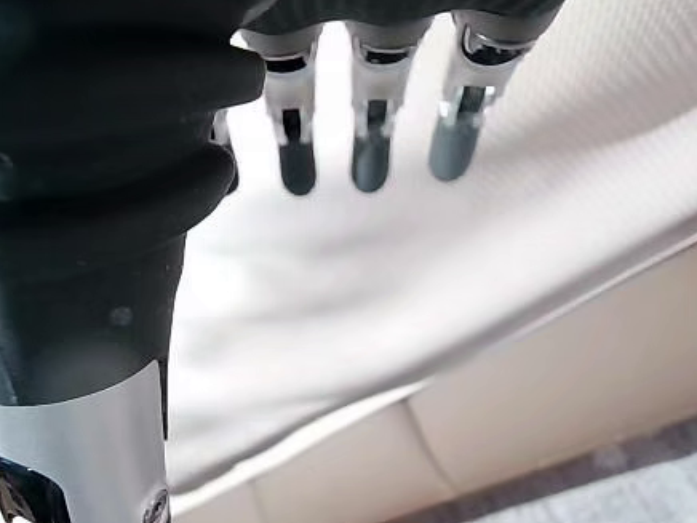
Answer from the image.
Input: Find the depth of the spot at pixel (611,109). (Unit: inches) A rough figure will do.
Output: Around 8 inches.
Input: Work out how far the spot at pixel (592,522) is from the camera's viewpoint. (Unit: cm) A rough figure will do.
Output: Around 51 centimetres.
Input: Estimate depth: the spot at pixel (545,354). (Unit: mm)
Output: Around 326 millimetres.
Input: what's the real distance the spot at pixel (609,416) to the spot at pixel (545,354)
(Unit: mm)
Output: Around 53 millimetres.
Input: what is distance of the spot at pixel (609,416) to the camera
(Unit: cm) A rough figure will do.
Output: Around 32 centimetres.
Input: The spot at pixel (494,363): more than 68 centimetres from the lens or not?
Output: No.
